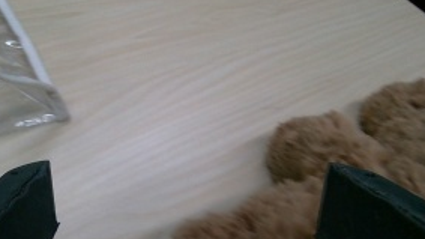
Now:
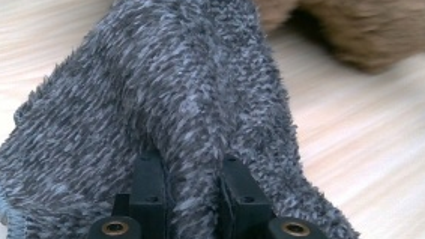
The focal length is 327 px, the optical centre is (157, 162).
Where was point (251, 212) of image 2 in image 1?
on the gripper
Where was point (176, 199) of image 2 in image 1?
out of view
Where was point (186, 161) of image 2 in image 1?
out of view
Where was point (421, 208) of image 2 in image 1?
out of view
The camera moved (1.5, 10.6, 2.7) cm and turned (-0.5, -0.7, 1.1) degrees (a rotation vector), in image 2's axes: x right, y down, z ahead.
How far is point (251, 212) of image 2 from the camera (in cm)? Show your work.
Same point in image 1: it moves with the camera, so can't triangulate
Estimated depth ~ 7.7 cm
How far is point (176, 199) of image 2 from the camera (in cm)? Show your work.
Same point in image 1: out of view, so can't triangulate
Estimated depth ~ 9.0 cm
